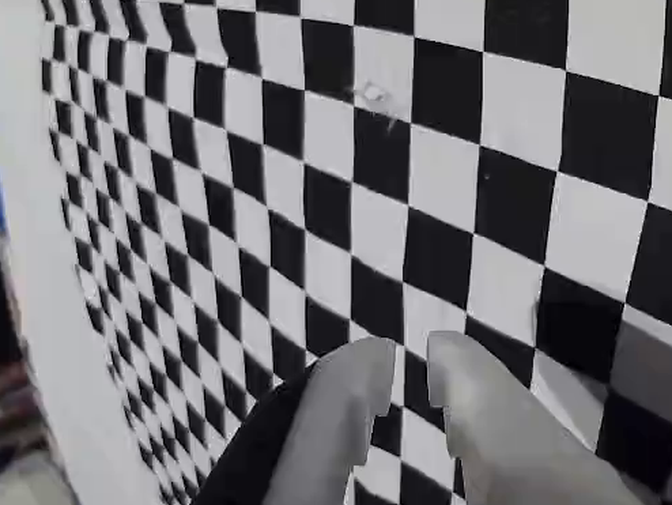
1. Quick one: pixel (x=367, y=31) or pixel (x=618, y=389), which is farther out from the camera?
pixel (x=367, y=31)
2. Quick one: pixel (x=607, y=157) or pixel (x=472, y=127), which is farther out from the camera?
pixel (x=472, y=127)
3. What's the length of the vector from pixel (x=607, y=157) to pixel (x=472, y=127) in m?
0.033
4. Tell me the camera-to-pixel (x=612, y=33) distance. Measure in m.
0.118
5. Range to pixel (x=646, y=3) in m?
0.111
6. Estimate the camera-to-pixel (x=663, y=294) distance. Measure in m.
0.126
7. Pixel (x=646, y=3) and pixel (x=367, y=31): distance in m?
0.073
